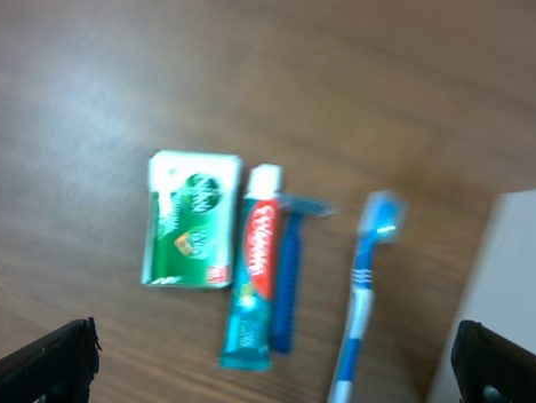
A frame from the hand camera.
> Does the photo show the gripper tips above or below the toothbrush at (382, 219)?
The gripper tips appear below the toothbrush at (382, 219) in the photo.
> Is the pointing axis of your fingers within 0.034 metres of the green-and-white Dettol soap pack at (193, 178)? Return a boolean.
False
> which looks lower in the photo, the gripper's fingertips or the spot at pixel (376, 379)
In the photo, the spot at pixel (376, 379) appears lower than the gripper's fingertips.
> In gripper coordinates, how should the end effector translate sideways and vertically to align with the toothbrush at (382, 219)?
To center the toothbrush at (382, 219) on the tool axis, the gripper moves 7.9 centimetres right and 6.0 centimetres down.
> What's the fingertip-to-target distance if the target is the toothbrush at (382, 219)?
The toothbrush at (382, 219) sits 20.3 centimetres from the gripper's fingertips.
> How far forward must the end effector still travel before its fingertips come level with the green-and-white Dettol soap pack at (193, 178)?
Along the tool axis, the green-and-white Dettol soap pack at (193, 178) sits beyond the tool tip by 16.0 centimetres.
